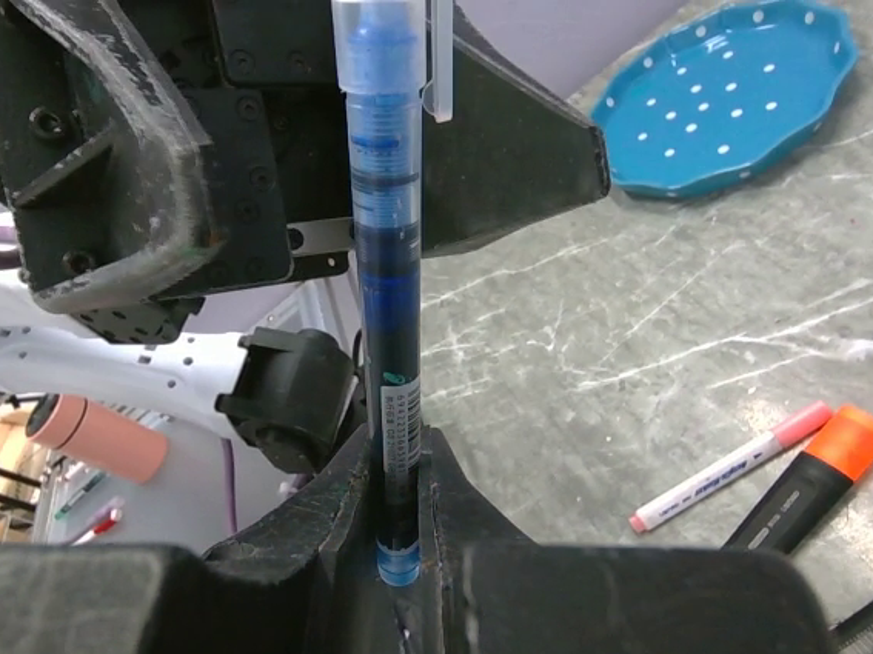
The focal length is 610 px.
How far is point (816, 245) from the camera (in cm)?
38.0
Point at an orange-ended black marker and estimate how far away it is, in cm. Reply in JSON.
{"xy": [852, 439], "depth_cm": 30.0}
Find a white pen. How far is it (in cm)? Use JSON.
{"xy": [801, 423], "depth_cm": 32.5}
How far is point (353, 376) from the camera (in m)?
0.470
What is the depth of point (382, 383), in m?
0.103
